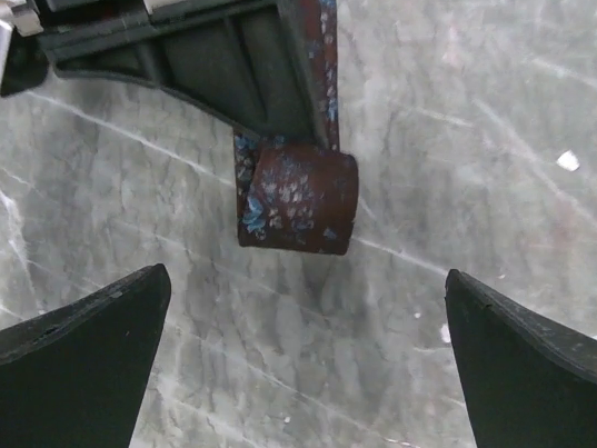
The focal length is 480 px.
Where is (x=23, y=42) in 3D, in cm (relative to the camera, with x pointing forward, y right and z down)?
(22.5, -12.5, -8.3)

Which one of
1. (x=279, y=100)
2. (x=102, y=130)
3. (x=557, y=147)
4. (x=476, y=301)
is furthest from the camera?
(x=102, y=130)

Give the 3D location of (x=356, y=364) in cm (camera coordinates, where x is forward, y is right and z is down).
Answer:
(21.9, 2.7, 6.4)

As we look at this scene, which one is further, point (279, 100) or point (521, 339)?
point (279, 100)

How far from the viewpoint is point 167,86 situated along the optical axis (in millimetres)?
203

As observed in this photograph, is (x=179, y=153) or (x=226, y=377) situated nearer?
(x=226, y=377)

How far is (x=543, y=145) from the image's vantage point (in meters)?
0.235

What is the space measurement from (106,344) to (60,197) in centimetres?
17.0

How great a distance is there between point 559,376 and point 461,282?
0.187 ft

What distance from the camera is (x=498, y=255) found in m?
0.224

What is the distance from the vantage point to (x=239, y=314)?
230 mm

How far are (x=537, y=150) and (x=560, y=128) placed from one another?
0.018 meters

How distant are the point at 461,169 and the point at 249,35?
12.0 cm

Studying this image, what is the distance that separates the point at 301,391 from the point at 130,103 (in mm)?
175

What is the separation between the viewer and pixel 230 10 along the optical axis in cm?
18.4

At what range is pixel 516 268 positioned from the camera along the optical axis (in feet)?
0.727

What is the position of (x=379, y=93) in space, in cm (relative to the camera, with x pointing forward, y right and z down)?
(25.1, 4.3, -6.8)

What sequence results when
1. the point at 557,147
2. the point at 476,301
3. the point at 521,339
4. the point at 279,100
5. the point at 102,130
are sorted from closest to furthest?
the point at 521,339 → the point at 476,301 → the point at 279,100 → the point at 557,147 → the point at 102,130

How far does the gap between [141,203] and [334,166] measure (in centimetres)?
10.8

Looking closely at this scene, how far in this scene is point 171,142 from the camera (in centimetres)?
25.6

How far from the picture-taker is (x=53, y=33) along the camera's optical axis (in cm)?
19.2

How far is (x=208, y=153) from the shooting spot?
0.252 m

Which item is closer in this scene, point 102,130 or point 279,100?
point 279,100
